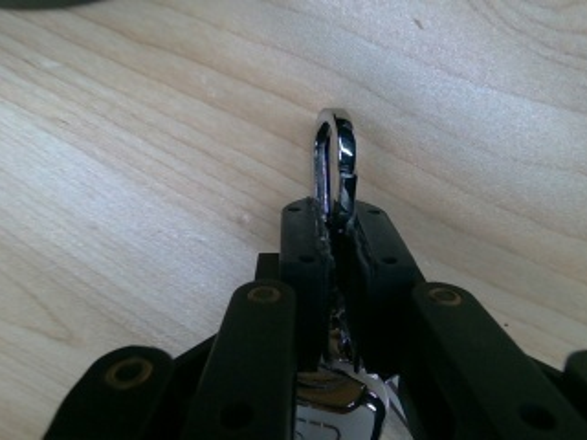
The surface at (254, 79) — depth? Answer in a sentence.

The camera sees the surface at (254, 79) at a depth of 4.1 inches.

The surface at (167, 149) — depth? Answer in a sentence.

The camera sees the surface at (167, 149) at a depth of 4.2 inches.

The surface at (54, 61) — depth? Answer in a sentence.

The camera sees the surface at (54, 61) at a depth of 4.1 inches.

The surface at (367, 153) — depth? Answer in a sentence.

The camera sees the surface at (367, 153) at a depth of 4.2 inches.

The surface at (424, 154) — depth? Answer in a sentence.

The camera sees the surface at (424, 154) at a depth of 4.2 inches.

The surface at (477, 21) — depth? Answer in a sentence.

The camera sees the surface at (477, 21) at a depth of 4.0 inches.

